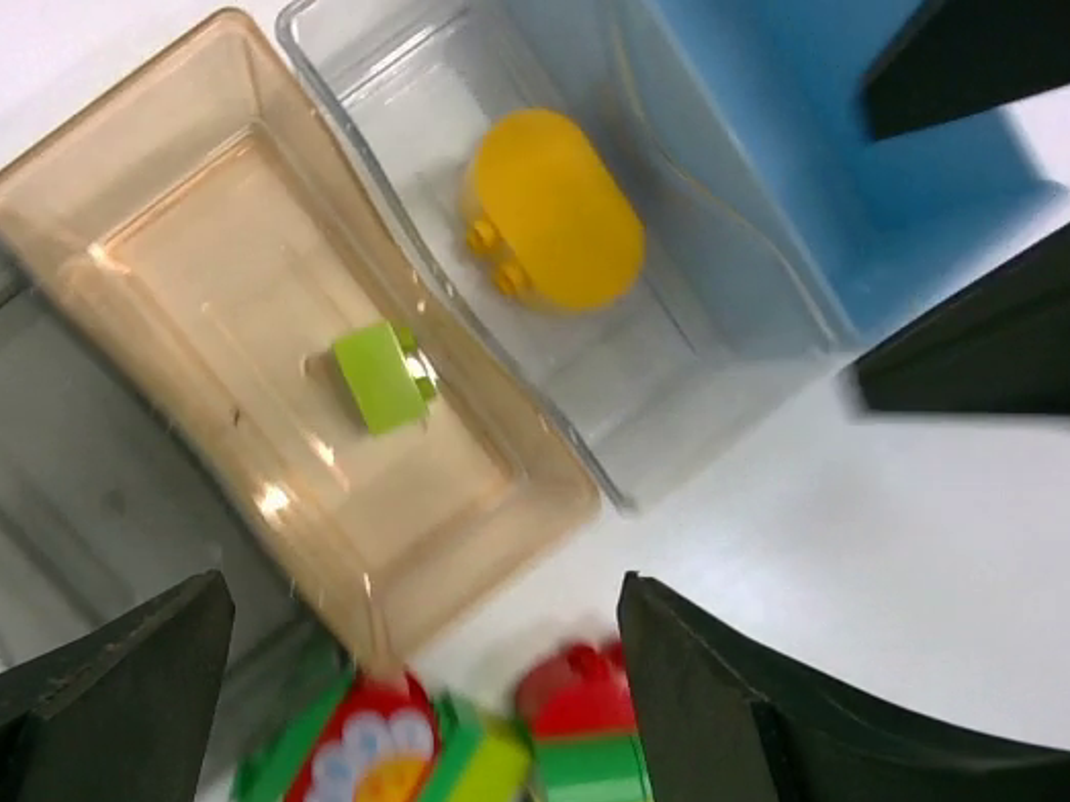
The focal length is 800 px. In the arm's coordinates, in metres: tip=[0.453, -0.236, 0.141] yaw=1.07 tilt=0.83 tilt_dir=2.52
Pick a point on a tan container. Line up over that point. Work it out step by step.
Tan container: pixel (193, 213)
Spot straight below the gripper: (386, 527)
Gap right in the image ≈ -0.062 m
Gap up in the image ≈ 0.104 m
Image right, in the arm's axes = (cos(yaw), sin(yaw)) = (cos(1.07), sin(1.07)) = (0.480, 0.877)
Image up, in the arm's axes = (-sin(yaw), cos(yaw)) = (-0.877, 0.480)
Move = gap right × image right + gap up × image up = -0.062 × (0.480, 0.877) + 0.104 × (-0.877, 0.480) = (-0.121, -0.004) m
Goal = tip + move = (0.453, -0.236) + (-0.121, -0.004) = (0.332, -0.240) m
Length of the move = √((-0.121)² + (-0.004)²) = 0.121 m
Lined up to begin with (within 0.02 m)? 0.121 ≥ 0.02, so no
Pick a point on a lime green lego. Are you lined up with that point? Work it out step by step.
Lime green lego: pixel (383, 369)
Spot straight below the gripper: (386, 527)
Gap right in the image ≈ -0.003 m
Gap up in the image ≈ 0.051 m
Image right, in the arm's axes = (cos(yaw), sin(yaw)) = (cos(1.07), sin(1.07)) = (0.480, 0.877)
Image up, in the arm's axes = (-sin(yaw), cos(yaw)) = (-0.877, 0.480)
Move = gap right × image right + gap up × image up = -0.003 × (0.480, 0.877) + 0.051 × (-0.877, 0.480) = (-0.046, 0.022) m
Goal = tip + move = (0.453, -0.236) + (-0.046, 0.022) = (0.407, -0.214) m
Length of the move = √((-0.046)² + 0.022²) = 0.051 m
Lined up (within 0.02 m)? 0.051 ≥ 0.02, so no
